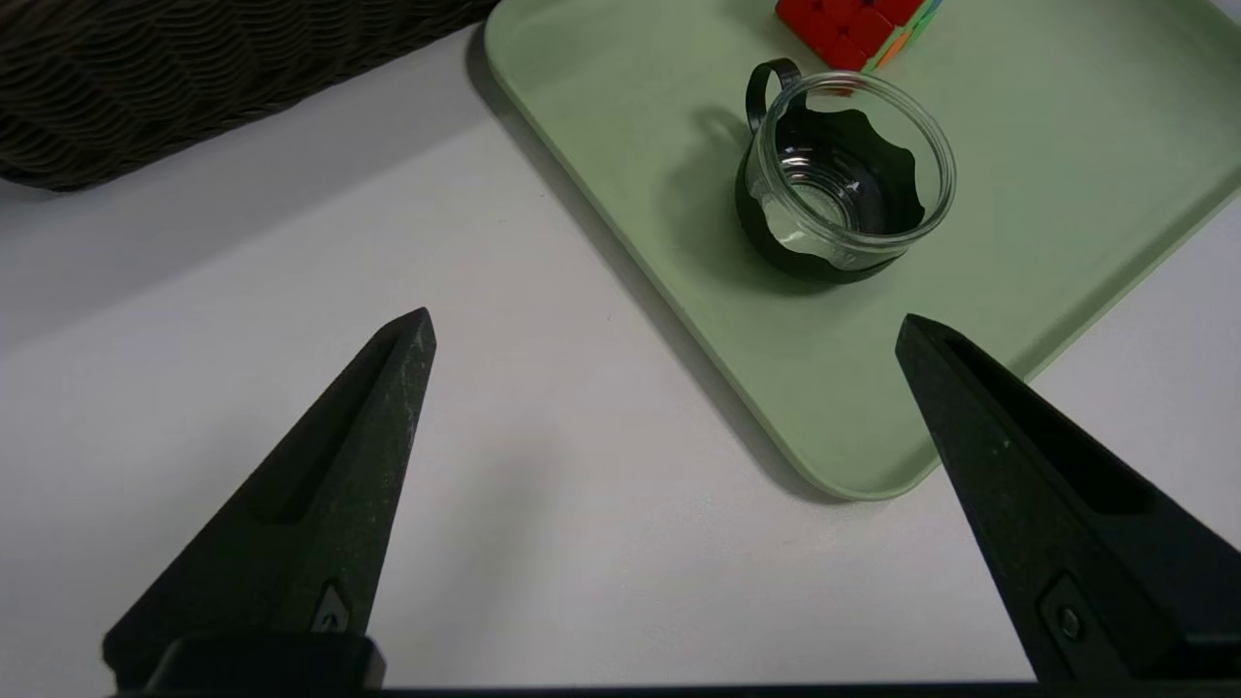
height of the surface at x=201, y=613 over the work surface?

0.154 m.

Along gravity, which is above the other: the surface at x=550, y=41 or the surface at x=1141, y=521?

The surface at x=1141, y=521.

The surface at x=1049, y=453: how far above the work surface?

0.153 m.

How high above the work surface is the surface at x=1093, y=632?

0.157 m.

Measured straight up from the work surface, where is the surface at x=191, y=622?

0.155 m.

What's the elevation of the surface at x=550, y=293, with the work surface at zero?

0.000 m.

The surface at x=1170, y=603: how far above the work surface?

0.167 m.

